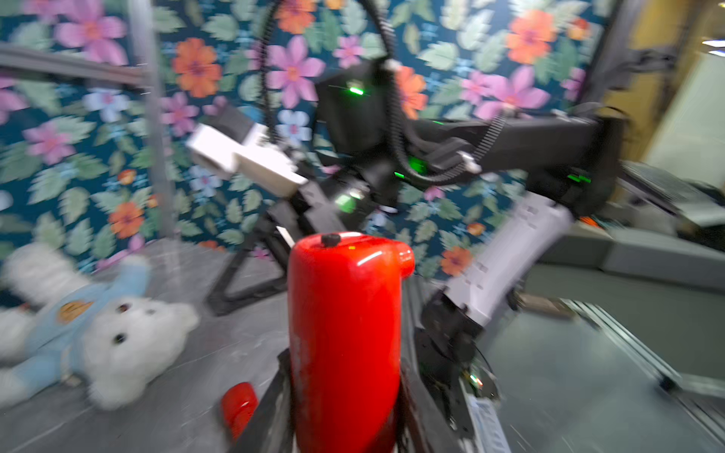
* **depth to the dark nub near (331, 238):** 72 millimetres.
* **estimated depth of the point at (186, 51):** 626 millimetres.
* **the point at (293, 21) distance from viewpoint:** 583 millimetres.
